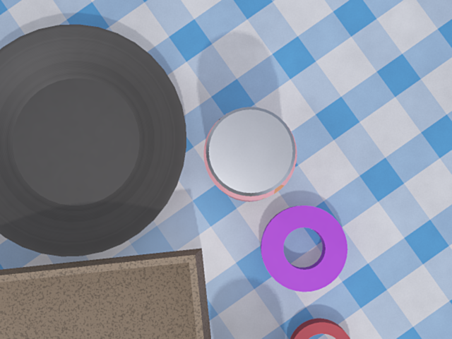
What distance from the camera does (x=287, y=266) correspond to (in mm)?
500

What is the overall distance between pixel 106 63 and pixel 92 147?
0.07 metres

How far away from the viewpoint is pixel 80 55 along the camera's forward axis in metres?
0.52

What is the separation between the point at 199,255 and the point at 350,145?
0.15 meters

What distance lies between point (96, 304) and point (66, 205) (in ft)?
0.27

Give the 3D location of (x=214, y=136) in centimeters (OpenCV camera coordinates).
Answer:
(-0.7, -2.1, 41.4)

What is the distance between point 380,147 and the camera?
1.716ft

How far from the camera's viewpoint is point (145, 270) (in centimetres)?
51.9

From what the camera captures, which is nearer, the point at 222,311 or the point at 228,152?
the point at 228,152

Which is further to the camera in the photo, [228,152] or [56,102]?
[56,102]

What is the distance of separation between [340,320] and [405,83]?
0.639ft

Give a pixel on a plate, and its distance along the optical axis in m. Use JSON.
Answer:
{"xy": [85, 140], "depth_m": 0.525}

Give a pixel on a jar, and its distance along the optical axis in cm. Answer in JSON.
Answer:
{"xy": [250, 154], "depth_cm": 41.3}

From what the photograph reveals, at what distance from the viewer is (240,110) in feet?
1.36

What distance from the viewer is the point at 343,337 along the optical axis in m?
0.50

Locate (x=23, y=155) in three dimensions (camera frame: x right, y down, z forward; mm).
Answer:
(-162, -12, 526)

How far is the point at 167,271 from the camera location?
51.8 cm

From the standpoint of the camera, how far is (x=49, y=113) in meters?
0.53
